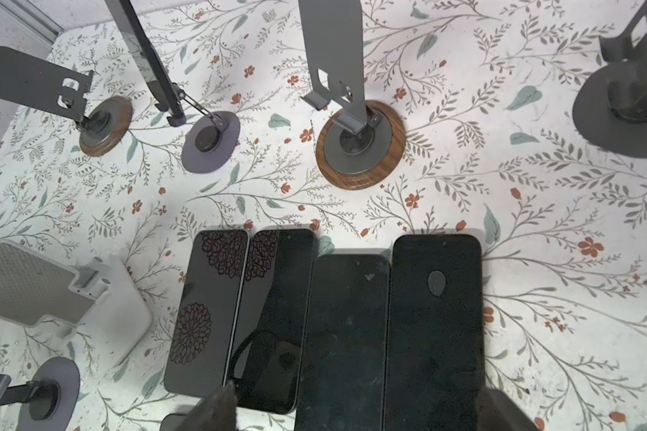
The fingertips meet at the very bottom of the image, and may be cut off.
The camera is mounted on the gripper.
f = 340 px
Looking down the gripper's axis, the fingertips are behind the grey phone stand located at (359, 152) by 25.7 cm.
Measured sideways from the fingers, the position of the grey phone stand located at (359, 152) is 0.5 cm right.
